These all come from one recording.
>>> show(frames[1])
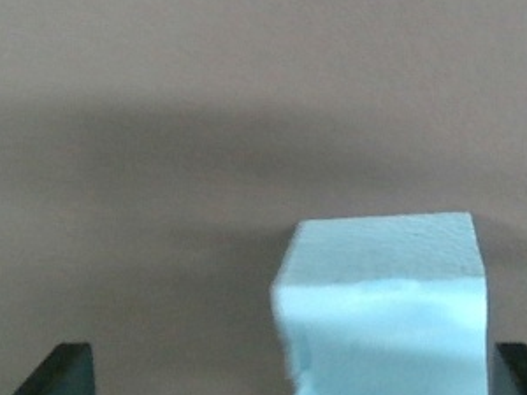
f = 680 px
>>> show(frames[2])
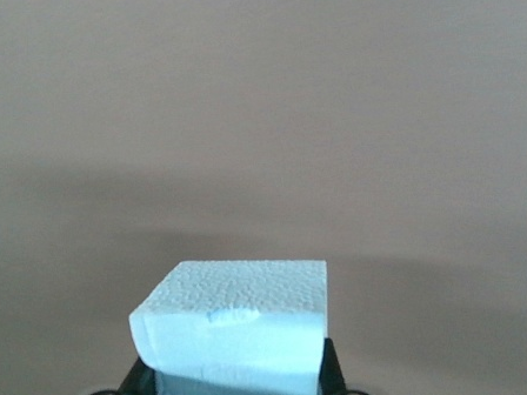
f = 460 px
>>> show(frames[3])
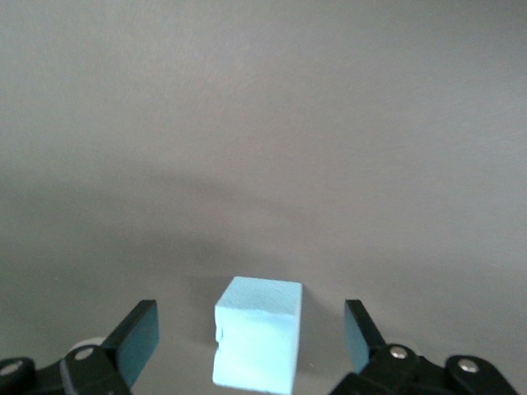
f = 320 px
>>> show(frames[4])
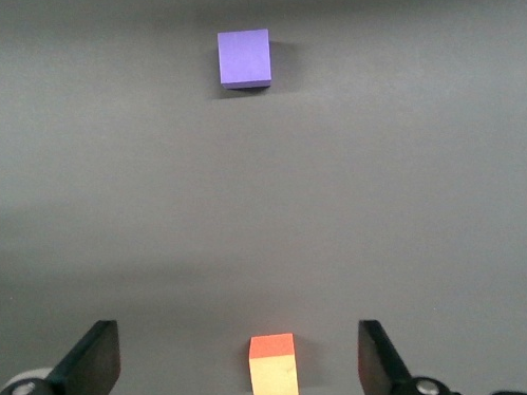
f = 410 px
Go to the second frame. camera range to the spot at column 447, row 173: 28.2 centimeters
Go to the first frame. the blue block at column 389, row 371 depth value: 18.0 centimeters
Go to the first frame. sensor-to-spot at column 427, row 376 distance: 17.8 centimeters
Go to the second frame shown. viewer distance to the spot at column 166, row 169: 30.4 centimeters
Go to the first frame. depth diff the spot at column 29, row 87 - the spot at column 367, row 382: 6.9 centimeters
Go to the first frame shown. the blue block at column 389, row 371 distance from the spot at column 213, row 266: 9.5 centimeters
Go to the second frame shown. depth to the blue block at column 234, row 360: 13.1 centimeters
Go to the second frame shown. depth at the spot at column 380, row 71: 27.5 centimeters
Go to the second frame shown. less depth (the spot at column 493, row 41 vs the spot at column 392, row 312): the spot at column 493, row 41
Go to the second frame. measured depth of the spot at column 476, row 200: 28.4 centimeters
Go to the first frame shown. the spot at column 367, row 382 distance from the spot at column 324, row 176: 8.1 centimeters
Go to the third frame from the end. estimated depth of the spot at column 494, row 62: 26.6 centimeters
